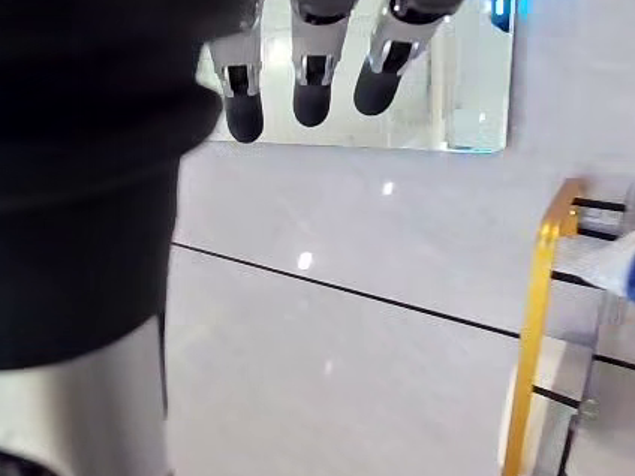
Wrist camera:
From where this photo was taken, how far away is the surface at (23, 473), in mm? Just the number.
58
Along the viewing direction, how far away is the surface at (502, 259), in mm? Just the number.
485
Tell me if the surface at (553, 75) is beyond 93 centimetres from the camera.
Nope
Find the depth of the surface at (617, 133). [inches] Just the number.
15.2
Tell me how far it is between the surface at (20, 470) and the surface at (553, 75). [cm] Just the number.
43.6
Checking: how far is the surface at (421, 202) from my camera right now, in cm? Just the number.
50.4
